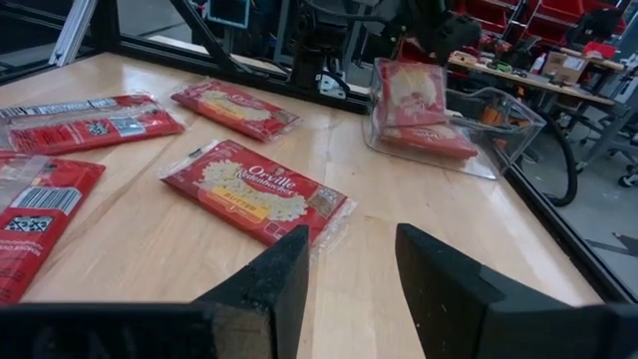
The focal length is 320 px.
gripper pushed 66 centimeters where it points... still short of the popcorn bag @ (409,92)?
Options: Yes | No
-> No
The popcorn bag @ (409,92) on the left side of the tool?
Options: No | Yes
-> No
